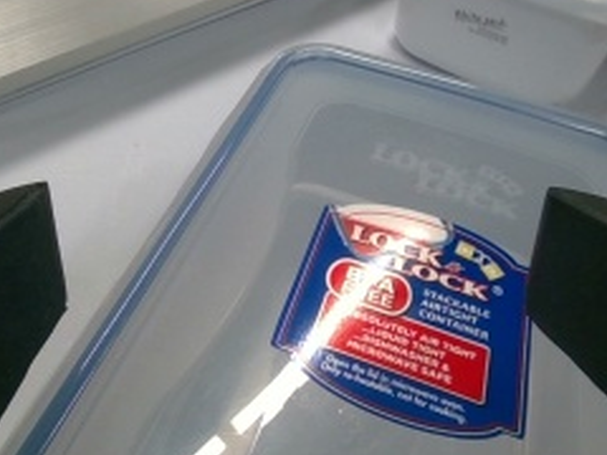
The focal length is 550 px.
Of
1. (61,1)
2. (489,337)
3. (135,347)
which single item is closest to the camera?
(135,347)

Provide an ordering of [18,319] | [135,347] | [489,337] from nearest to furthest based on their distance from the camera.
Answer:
[18,319] → [135,347] → [489,337]

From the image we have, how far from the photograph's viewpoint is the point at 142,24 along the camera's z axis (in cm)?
27.9

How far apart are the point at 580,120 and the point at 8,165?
28.1cm

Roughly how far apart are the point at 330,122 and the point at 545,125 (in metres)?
0.113

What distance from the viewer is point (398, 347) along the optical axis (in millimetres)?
196

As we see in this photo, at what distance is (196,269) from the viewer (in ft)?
0.675

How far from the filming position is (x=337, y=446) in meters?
0.171

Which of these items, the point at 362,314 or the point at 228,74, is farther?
the point at 228,74

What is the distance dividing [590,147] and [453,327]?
140 mm

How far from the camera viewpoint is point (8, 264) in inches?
3.06

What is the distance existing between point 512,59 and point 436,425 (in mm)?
199

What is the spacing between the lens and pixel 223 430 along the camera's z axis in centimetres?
16.9

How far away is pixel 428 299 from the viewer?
0.211 m

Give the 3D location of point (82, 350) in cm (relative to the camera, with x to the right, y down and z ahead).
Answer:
(-7.4, 4.1, 17.8)

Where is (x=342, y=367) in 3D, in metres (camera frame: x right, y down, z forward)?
(0.013, 0.048, 0.188)

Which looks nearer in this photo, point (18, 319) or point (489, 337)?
point (18, 319)

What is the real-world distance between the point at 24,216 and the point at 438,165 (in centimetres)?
20.9

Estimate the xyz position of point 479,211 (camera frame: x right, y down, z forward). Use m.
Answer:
(0.076, -0.007, 0.245)

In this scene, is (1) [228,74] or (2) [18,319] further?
(1) [228,74]

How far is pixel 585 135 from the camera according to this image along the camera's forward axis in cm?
29.0

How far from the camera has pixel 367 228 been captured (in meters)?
0.230

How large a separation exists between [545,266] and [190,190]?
15.9cm
